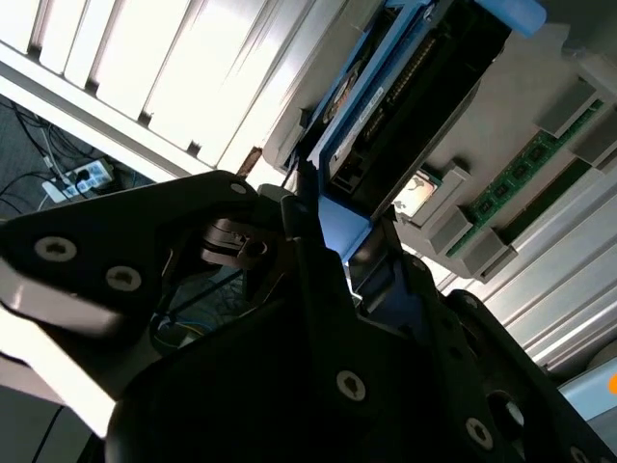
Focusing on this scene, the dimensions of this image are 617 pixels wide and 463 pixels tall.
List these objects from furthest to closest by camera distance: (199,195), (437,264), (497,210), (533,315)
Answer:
1. (533,315)
2. (437,264)
3. (497,210)
4. (199,195)

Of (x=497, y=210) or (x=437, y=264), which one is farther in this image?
(x=437, y=264)

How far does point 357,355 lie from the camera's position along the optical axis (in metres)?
0.07

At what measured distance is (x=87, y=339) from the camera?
0.212 feet

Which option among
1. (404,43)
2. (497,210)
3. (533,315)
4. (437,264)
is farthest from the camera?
(533,315)

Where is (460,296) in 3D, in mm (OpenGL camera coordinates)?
(49, -21, -121)

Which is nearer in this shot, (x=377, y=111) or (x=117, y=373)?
(x=117, y=373)

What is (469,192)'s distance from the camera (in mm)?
283

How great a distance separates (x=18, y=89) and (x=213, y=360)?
29.3 centimetres

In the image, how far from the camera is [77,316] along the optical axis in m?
0.06

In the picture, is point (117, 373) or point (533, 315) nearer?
point (117, 373)

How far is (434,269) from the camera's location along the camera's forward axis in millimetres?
328

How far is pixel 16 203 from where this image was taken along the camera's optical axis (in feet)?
4.06

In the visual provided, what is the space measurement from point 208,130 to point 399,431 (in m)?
0.25

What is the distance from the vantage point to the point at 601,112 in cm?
24.7

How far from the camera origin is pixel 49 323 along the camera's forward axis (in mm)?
64

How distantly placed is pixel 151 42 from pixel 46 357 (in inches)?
9.41

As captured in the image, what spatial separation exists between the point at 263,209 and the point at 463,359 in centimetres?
6.6

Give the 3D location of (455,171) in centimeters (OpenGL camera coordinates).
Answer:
(10.4, 4.1, -26.6)

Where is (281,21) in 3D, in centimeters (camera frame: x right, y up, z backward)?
(-1.6, 13.0, -23.8)

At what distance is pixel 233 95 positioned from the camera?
0.26 meters

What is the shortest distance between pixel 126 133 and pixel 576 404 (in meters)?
0.46

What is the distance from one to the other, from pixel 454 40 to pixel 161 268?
0.10m
